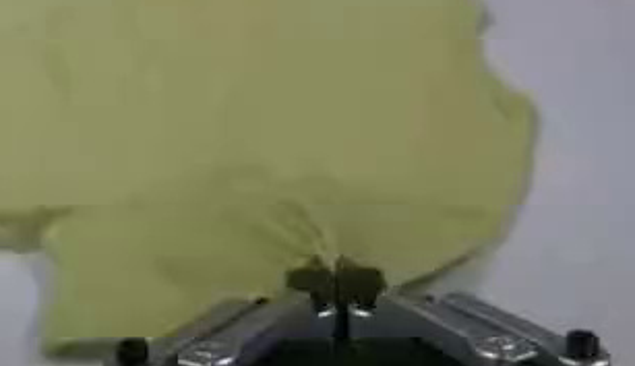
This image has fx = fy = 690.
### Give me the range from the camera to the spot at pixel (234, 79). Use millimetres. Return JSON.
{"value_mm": 409}

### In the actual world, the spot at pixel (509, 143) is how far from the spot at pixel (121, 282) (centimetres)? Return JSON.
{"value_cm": 21.0}

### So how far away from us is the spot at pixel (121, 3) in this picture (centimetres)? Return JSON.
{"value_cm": 48.2}

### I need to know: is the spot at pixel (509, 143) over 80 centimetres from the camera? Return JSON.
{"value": false}

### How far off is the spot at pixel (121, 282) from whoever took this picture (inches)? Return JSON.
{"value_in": 10.8}

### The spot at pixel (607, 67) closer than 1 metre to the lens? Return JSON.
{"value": true}

